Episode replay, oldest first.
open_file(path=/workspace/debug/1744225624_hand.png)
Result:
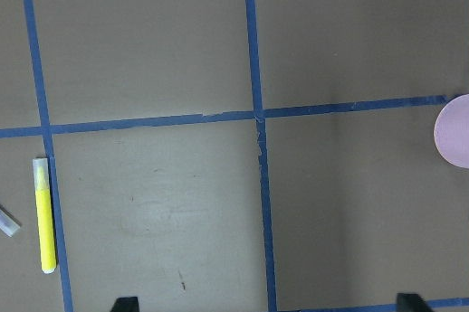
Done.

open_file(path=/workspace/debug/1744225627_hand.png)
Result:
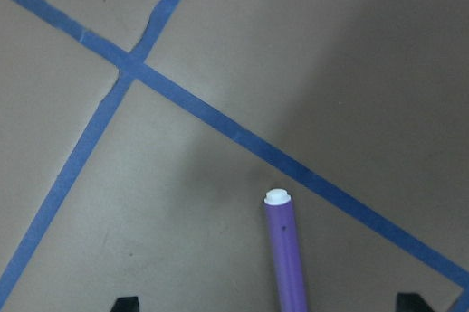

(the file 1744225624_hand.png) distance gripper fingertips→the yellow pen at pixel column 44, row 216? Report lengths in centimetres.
approximately 38.7 cm
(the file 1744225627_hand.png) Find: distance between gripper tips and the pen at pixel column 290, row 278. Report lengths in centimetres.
approximately 8.9 cm
